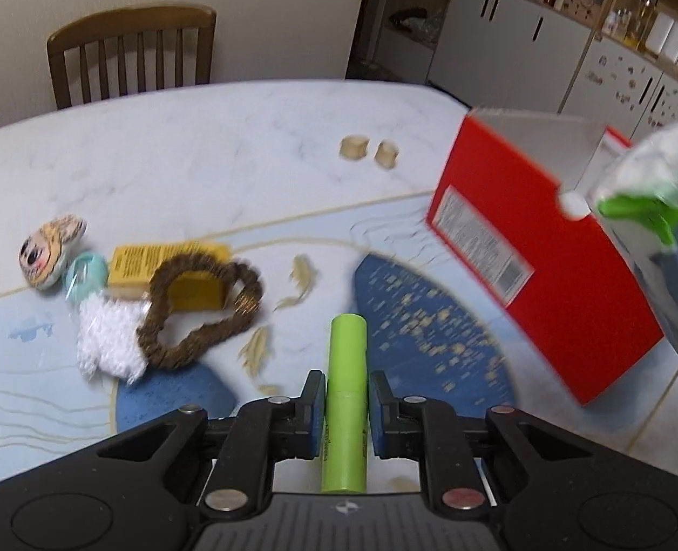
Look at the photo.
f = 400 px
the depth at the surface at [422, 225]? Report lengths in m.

0.350

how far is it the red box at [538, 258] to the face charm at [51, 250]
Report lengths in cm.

33.2

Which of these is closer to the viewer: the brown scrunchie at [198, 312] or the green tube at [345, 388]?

green tube

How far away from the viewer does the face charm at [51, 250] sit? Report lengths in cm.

22.1

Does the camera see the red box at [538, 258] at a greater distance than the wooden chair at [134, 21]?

nope

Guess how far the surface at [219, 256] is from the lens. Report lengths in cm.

23.8

